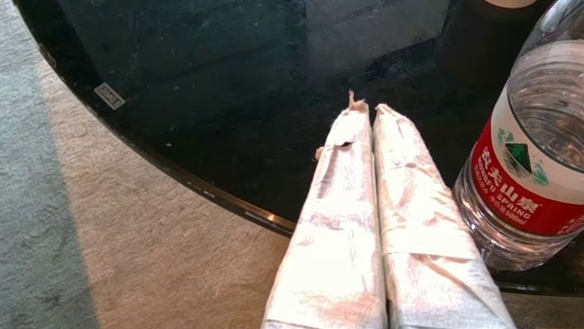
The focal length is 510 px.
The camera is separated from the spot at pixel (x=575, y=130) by 16.6 centimeters.
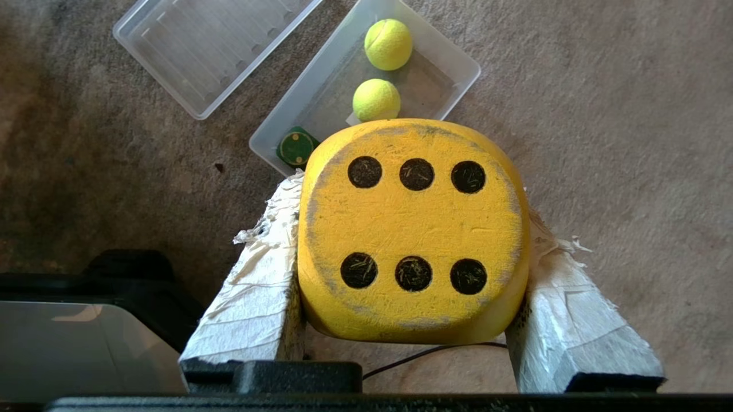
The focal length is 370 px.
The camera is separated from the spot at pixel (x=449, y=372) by 58.3 centimeters.
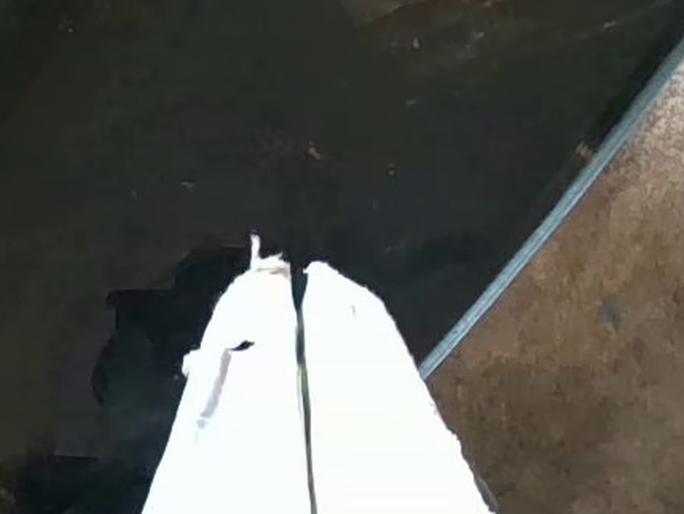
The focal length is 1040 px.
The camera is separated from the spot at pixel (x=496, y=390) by 59.1 centimeters.
